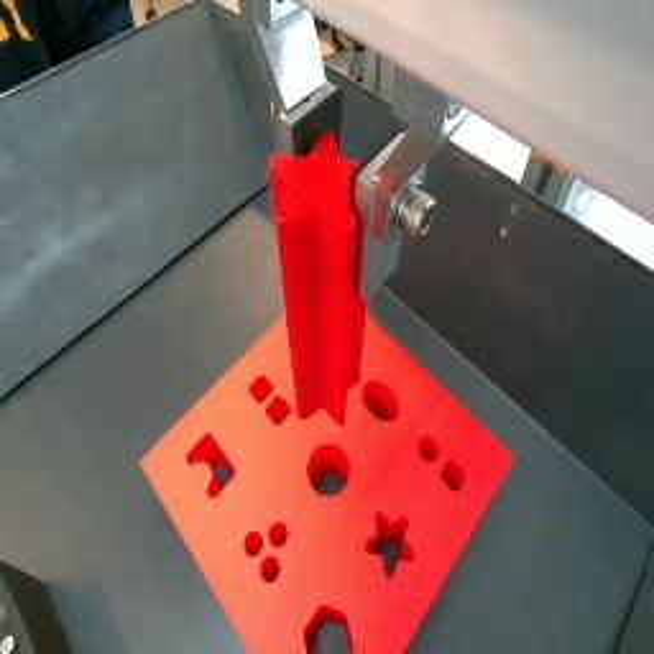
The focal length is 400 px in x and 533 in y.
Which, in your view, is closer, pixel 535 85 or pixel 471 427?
pixel 535 85

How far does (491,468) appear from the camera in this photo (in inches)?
13.08

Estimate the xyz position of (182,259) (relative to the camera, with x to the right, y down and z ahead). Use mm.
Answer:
(-179, -66, 519)

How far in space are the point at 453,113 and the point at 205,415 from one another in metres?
0.313

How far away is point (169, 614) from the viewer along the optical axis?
1.090ft

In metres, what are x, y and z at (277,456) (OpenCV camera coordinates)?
(-0.036, 0.083, 0.342)

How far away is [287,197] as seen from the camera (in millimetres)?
121

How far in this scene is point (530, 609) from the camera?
326mm

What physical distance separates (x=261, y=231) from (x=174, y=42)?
199mm

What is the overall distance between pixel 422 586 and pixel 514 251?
0.750 ft

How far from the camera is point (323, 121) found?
13.2 cm

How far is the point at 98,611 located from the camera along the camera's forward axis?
335mm

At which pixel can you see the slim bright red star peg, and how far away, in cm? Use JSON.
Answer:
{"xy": [318, 297], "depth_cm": 14.0}

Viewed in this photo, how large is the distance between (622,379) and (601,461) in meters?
0.070

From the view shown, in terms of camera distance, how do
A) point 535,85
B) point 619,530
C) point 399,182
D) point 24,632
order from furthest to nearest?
point 619,530, point 24,632, point 399,182, point 535,85

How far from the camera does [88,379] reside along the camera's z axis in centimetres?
43.9

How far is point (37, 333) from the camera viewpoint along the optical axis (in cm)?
44.1
